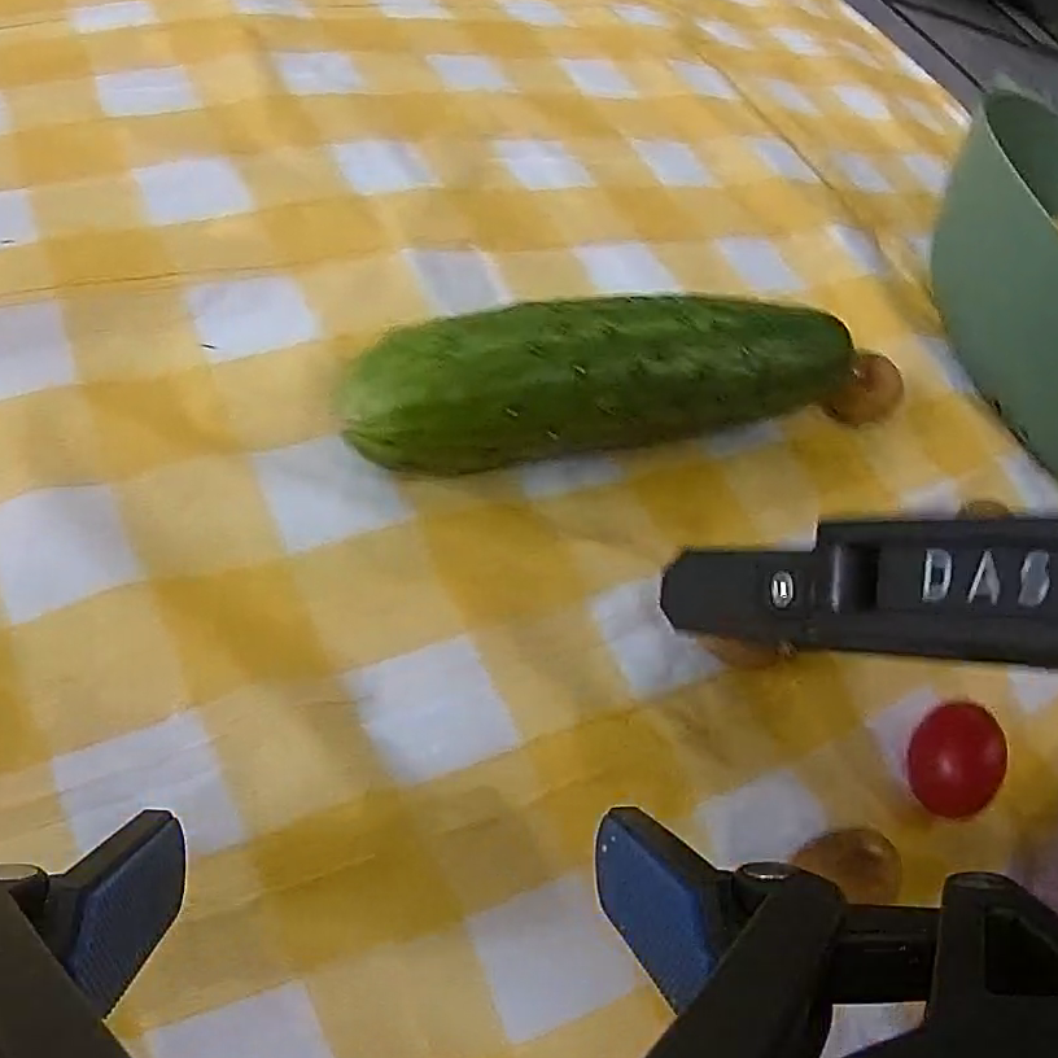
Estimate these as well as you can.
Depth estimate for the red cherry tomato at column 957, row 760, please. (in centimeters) 20.5 centimeters or so.
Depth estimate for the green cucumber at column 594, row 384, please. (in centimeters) 21.2 centimeters or so.
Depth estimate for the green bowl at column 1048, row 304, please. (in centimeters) 25.3 centimeters or so.
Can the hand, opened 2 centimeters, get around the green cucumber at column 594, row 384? Nope.
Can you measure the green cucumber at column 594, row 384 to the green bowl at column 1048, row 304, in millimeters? ~180 millimeters
